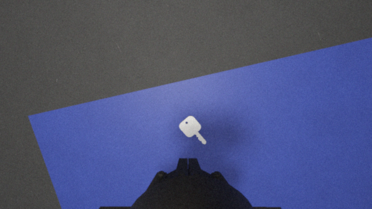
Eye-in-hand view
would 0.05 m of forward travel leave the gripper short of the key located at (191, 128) yes
